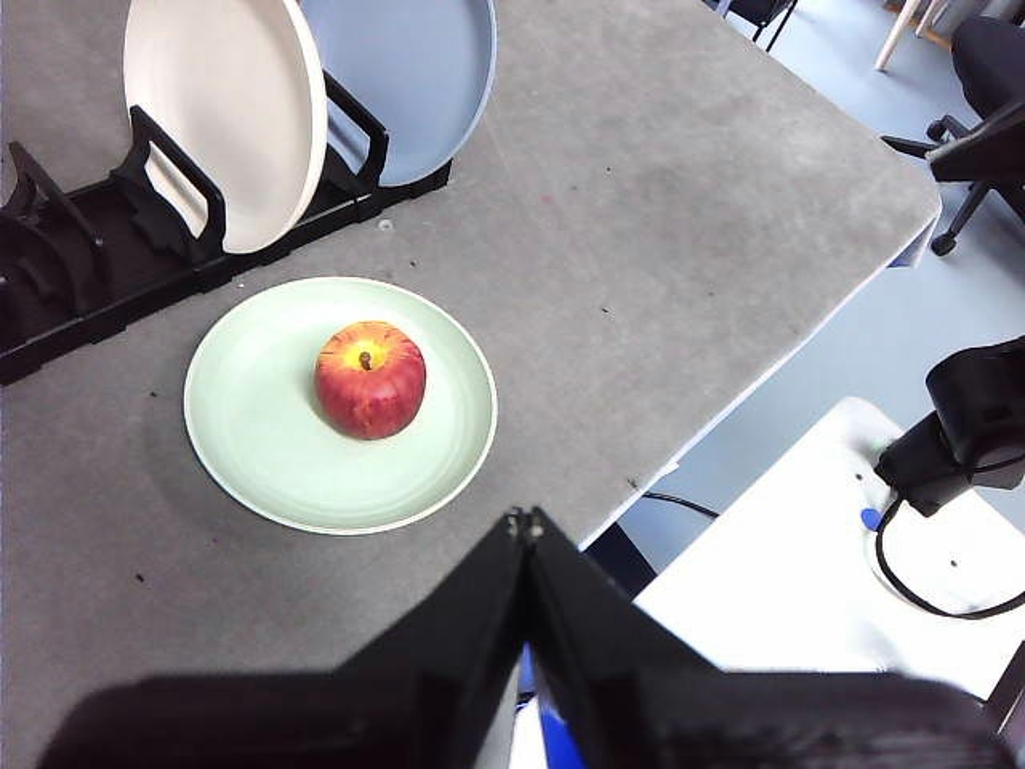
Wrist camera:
Input: If the apple were laid flat and centered on top of the green plate @ (261, 433), would it overhang the edges?
a. no
b. yes
Output: a
Input: Facing the lens head-on, would the green plate @ (261, 433) be off to your left or right?
a. left
b. right
Output: b
Input: A snug case is made for the apple and another for the green plate @ (261, 433). Which case should the gripper reach for to store the apple, the smaller box or the bigger box?
a. the bigger box
b. the smaller box
Output: b
